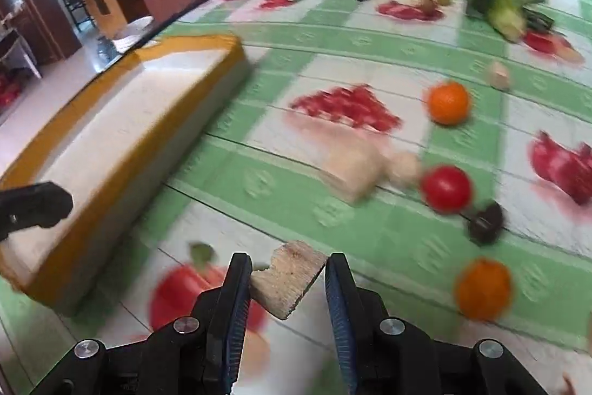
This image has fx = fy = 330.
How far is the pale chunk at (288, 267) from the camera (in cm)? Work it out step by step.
Actual size ≈ 2.7 cm
Endpoints: (261, 305), (306, 243)
Apparent size = √((306 - 261)² + (305 - 243)²) = 77 px
Distance = focal length · actual size / apparent size = 330 · 2.7 / 77 = 11.6 cm
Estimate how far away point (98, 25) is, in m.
2.048
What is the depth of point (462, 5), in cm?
35.8
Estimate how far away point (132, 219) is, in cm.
23.5
